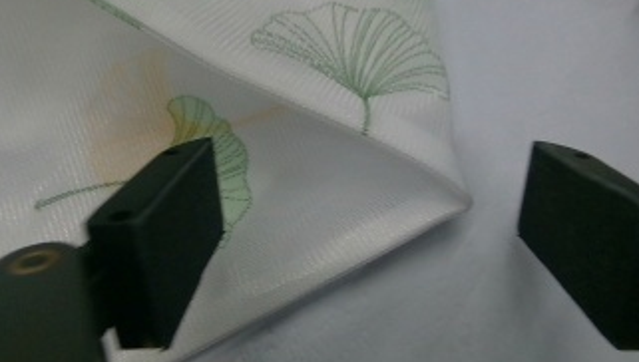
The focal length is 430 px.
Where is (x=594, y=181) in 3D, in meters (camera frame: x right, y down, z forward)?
(0.051, 0.000, 0.077)

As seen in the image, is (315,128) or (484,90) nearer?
(315,128)

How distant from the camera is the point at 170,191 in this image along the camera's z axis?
76 millimetres

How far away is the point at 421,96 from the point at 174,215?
72 mm

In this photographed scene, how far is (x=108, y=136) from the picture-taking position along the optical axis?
0.403ft

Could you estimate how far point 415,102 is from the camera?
0.112m

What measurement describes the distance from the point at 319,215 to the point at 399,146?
2.5 cm

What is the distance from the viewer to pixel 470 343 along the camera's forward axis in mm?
105

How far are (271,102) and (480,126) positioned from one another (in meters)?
0.061

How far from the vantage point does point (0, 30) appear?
0.448 feet

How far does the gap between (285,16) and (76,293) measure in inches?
3.51

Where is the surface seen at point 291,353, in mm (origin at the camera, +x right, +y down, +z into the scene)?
(-7, 43, 109)

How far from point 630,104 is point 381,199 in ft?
0.281

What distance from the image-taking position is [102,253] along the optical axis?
0.070m

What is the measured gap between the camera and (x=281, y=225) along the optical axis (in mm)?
104

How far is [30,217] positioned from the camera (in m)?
0.115

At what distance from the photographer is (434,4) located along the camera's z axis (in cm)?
13.9

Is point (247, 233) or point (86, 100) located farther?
point (86, 100)

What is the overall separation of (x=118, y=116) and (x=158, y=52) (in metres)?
0.021

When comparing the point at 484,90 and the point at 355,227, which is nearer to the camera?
the point at 355,227

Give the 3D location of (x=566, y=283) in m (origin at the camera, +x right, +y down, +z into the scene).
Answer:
(0.049, 0.021, 0.084)
